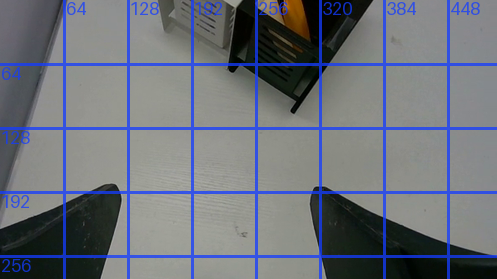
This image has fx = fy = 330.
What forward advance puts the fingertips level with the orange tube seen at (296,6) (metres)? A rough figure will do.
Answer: 0.25 metres along the approach axis.
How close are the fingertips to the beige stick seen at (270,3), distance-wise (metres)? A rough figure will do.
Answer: The beige stick seen at (270,3) is 0.25 metres away.
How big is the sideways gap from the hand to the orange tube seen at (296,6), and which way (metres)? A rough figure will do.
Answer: Close to 0.08 metres right.
